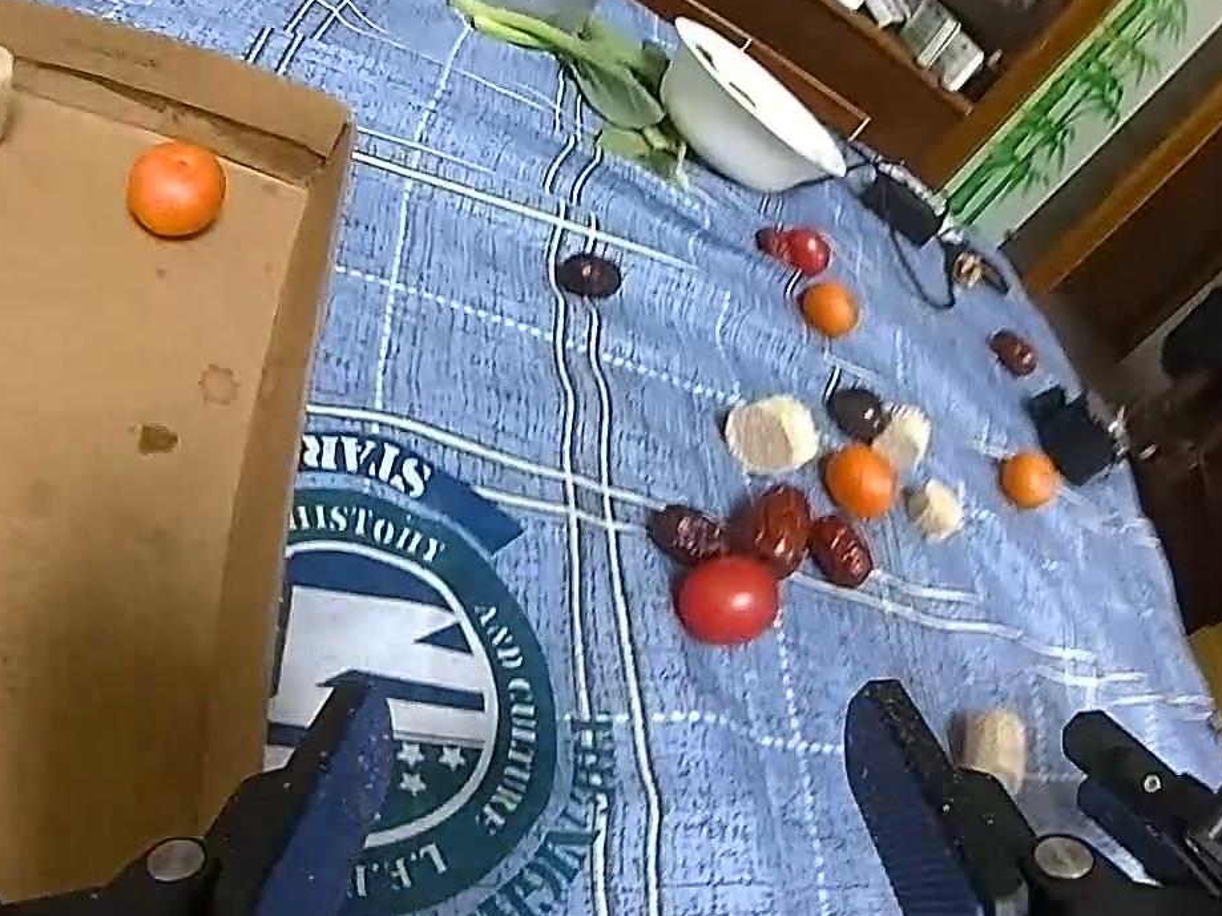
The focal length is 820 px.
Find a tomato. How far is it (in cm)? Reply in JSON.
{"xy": [728, 598], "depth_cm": 25.4}
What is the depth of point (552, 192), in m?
0.373
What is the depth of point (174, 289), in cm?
22.4
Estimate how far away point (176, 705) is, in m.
0.161
